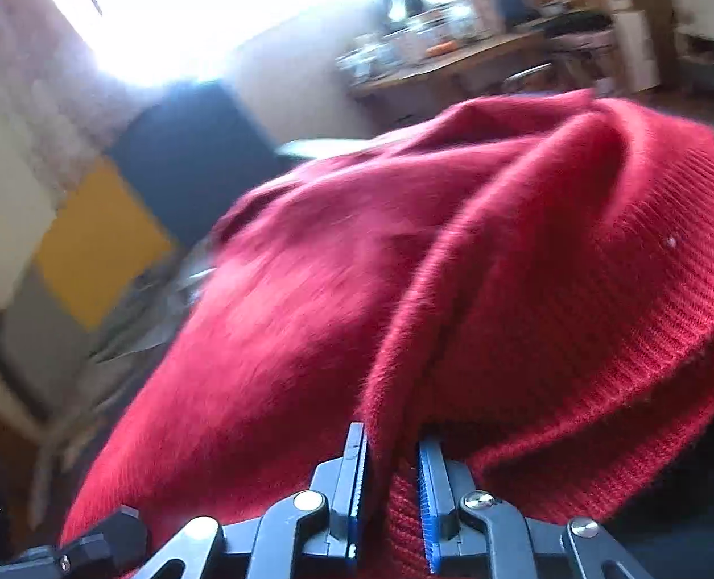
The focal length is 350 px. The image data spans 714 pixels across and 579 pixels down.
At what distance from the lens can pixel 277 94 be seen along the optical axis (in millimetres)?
1221

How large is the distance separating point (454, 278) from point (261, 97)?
4.587ft

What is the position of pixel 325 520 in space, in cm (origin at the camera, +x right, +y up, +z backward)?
(-0.8, -5.0, -6.5)

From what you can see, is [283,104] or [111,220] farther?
[283,104]

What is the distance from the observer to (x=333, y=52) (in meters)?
1.24

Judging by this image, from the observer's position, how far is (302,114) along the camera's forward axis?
1.30 meters

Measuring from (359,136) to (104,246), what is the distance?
3.540 feet

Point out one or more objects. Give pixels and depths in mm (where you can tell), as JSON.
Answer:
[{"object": "blurred cluttered desk", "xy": [449, 60], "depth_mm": 1012}, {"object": "bright window", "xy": [208, 5]}, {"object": "sweater", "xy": [504, 261]}]

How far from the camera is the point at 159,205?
0.98 m

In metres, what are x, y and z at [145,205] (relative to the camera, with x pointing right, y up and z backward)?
(-0.683, 0.291, -0.965)

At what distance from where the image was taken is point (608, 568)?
0.04 metres

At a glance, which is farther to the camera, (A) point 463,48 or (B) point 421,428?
(A) point 463,48

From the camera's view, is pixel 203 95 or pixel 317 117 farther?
pixel 317 117

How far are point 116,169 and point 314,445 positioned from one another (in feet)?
3.96

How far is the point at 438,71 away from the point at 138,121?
0.98 meters

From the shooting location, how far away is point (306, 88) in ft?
4.15

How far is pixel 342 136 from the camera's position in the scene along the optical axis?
139.4 centimetres

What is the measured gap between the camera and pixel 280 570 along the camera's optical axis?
0.151 ft
